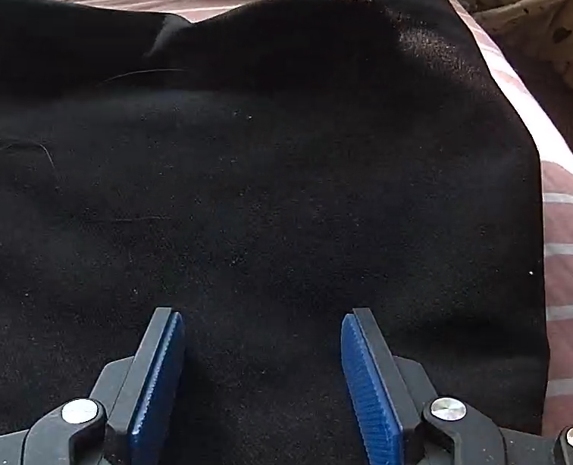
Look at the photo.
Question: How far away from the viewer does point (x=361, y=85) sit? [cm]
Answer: Approx. 17.2 centimetres.

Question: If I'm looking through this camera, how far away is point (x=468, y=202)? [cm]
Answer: Approx. 14.2 centimetres.

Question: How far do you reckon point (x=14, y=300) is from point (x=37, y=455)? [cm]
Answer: Approx. 7.4 centimetres.

